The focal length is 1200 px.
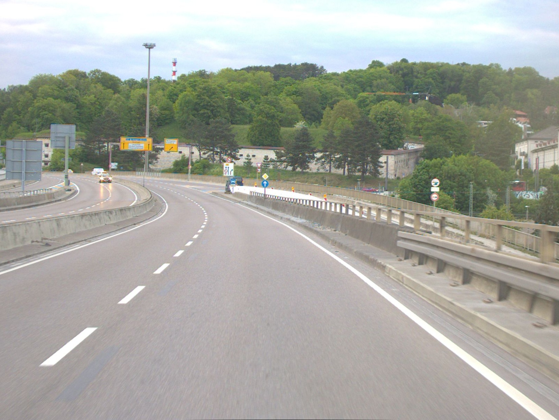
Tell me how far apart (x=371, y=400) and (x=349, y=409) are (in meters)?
0.34

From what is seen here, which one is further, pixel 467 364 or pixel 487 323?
pixel 487 323

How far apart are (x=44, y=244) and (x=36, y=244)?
415mm

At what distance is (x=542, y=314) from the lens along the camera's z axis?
43.9 ft

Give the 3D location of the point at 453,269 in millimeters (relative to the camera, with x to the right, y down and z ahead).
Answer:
(2851, 963, 19608)

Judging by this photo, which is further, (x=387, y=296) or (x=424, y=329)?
(x=387, y=296)

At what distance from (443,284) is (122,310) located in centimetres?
492

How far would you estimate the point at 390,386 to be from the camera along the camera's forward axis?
9536 millimetres

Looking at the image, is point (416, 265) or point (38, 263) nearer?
point (416, 265)

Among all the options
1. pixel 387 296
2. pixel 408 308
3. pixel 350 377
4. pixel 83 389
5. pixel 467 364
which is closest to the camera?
pixel 83 389

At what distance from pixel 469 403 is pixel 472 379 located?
3.56ft

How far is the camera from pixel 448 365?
10.7 m

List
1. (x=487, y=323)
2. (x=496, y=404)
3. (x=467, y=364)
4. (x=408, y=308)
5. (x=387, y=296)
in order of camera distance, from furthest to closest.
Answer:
(x=387, y=296)
(x=408, y=308)
(x=487, y=323)
(x=467, y=364)
(x=496, y=404)

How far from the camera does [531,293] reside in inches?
552

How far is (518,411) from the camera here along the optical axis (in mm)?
8351

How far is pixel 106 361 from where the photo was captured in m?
10.8

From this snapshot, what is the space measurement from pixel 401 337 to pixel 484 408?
4186 millimetres

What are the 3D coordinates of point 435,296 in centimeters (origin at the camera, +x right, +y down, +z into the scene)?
(222, 123, 1702)

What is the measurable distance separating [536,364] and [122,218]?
140 feet

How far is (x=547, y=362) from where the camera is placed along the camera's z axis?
33.7 ft

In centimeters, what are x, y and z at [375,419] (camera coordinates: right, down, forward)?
(65, 140, 806)

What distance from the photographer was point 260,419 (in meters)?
8.10

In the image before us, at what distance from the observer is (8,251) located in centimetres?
2751
